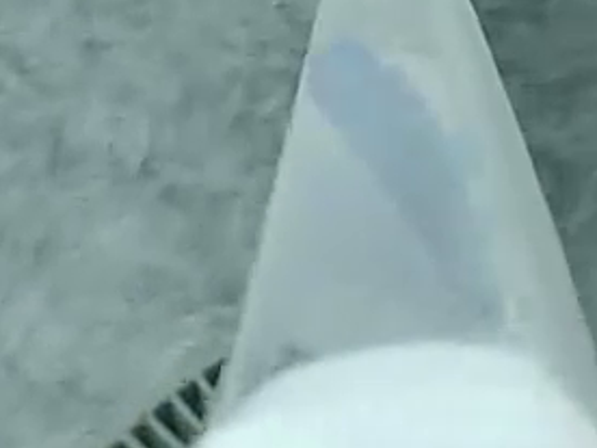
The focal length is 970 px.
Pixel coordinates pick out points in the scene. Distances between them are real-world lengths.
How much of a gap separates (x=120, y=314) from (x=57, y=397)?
0.028 meters

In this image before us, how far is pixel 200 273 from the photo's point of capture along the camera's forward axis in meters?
0.267

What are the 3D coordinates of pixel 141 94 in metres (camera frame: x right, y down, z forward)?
(-0.042, -0.035, 0.267)

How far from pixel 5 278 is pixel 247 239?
2.57 inches

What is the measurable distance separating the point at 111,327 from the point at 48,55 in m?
0.074

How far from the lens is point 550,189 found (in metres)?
0.269

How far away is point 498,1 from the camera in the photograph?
268 millimetres

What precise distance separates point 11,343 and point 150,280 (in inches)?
1.59

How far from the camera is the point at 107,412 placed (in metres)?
0.267

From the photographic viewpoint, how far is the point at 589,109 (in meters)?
0.269

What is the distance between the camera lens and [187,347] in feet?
0.875

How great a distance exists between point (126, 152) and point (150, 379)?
6.2 centimetres

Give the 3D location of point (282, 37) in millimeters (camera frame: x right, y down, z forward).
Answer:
(-4, -50, 268)

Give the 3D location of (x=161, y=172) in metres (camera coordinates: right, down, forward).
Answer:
(-0.037, -0.014, 0.267)

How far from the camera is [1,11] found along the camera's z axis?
10.46 inches

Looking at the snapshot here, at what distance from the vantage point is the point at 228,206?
0.878 feet

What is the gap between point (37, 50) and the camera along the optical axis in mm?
266
